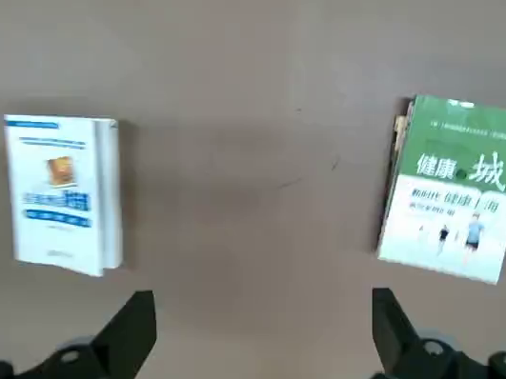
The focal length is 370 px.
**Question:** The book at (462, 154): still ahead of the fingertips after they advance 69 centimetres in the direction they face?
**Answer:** no

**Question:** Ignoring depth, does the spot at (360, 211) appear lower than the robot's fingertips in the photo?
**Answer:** no

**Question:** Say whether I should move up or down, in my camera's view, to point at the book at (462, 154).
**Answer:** up

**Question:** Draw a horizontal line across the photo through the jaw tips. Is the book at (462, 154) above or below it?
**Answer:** above

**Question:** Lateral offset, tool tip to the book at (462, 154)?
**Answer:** right 24.9 centimetres

